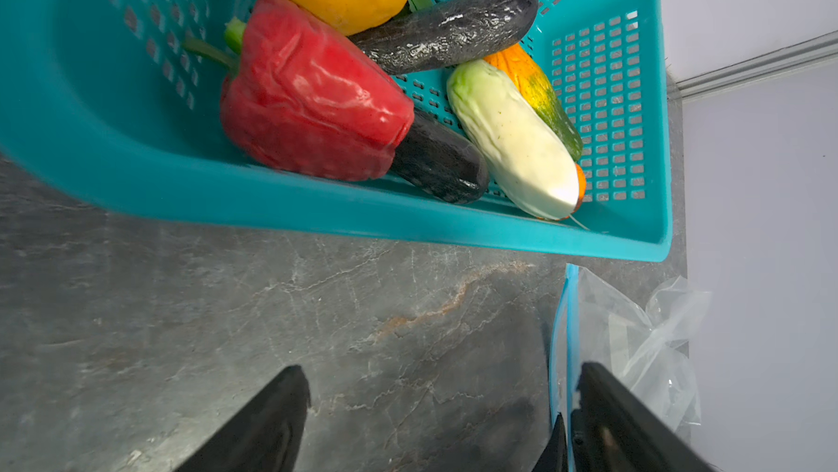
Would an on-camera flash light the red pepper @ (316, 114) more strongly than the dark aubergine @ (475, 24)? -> Yes.
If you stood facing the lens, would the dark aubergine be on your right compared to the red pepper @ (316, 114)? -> No.
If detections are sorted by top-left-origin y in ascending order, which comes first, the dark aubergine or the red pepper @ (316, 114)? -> The dark aubergine.
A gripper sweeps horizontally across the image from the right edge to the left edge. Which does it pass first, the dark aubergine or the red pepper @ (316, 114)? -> The dark aubergine.
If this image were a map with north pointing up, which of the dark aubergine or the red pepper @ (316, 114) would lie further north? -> The dark aubergine.
